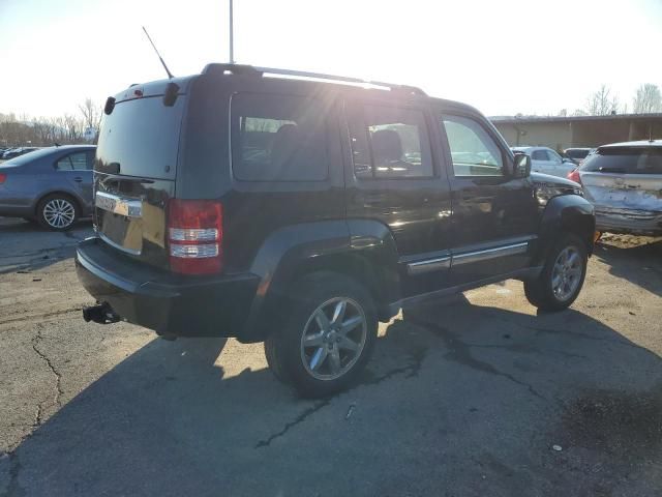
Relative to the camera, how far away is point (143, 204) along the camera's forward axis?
2.91 meters

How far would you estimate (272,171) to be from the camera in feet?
9.59

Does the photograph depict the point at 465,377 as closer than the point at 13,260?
Yes

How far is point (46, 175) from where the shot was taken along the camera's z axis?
857 cm

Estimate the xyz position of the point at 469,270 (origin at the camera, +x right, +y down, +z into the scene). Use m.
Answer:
(1.15, 0.19, 4.13)

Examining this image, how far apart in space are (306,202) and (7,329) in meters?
3.08

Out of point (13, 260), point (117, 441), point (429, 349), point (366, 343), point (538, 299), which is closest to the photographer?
point (117, 441)

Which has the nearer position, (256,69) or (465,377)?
(256,69)

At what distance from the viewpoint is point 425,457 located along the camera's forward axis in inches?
106

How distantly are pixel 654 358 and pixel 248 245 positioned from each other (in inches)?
136

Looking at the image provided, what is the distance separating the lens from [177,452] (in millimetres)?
2695

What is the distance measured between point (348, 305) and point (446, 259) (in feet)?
3.25

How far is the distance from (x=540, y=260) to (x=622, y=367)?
1282 millimetres

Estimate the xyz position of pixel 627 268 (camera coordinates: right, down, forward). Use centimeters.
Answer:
(419, 29, 701)

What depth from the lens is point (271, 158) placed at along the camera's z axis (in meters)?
2.95

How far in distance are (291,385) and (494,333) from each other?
2203 millimetres

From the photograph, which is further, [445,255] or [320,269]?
[445,255]

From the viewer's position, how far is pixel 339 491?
2418 mm

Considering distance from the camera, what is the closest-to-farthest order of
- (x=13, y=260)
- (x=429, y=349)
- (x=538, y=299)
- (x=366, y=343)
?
(x=366, y=343) < (x=429, y=349) < (x=538, y=299) < (x=13, y=260)

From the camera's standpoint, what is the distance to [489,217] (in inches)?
166

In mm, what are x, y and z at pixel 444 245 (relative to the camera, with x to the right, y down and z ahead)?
(887, -20, 3879)

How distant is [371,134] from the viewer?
11.2 feet

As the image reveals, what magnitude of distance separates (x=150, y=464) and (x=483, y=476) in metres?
1.73
